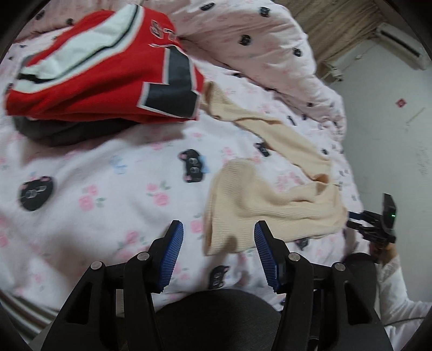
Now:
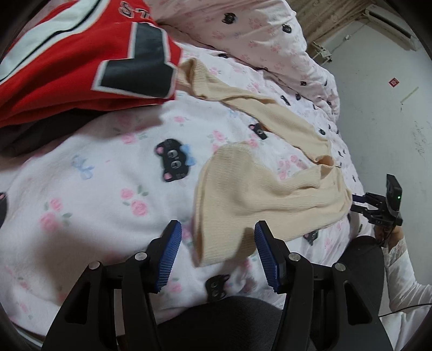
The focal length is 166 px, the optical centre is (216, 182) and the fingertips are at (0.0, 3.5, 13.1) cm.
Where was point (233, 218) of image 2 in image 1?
[236, 218]
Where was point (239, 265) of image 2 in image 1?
[237, 258]
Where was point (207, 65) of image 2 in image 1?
[223, 87]
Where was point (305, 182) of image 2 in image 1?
[300, 196]
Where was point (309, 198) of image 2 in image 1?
[303, 210]
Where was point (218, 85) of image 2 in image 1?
[231, 107]
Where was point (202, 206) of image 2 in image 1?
[213, 206]
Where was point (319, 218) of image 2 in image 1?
[311, 228]
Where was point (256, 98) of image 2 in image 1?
[263, 120]
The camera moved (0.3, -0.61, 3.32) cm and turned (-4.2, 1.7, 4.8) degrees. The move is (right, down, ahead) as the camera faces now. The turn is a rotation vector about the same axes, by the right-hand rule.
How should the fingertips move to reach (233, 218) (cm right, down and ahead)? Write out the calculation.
Same point in image 1: (236, 218)
Lens distortion: small
Without the rotation = (236, 218) rotated by (4.2, -1.7, -4.8) degrees = (233, 204)
Shift in y = 204 - 218 = -14 px
Pixels from centre = 204 - 182 = 22 px
Depth = (focal length × move down - pixels from centre × move ahead) / shift = (166 × (-0.61) - 22 × 3.32) / (-14) = (-101.26 - 73.04) / (-14) = -174.3 / (-14) = 12.5 cm
Right of the camera = (x - centre x) × depth / focal length = (233 - 216) × 12.5 / 166 = 1.3 cm
Down from the camera = (y - centre y) × depth / focal length = (218 - 182) × 12.5 / 166 = 2.7 cm
From the fingertips = (right, down, depth) - fingertips = (1.3, 2.7, 12.5) - (0.0, 3.5, 13.1) = (1.3, -0.8, -0.6) cm
Between the fingers? yes
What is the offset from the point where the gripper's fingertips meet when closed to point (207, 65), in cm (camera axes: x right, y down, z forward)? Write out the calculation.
Same point in image 1: (223, 87)
Lens distortion: too large to triangulate
Estimated depth ≈ 23.4 cm
Right of the camera ≈ -1.7 cm
Down from the camera ≈ -20.1 cm
From the fingertips = (right, down, depth) - fingertips = (-1.7, -20.1, 23.4) - (0.0, 3.5, 13.1) = (-1.7, -23.6, 10.3) cm
Between the fingers? no
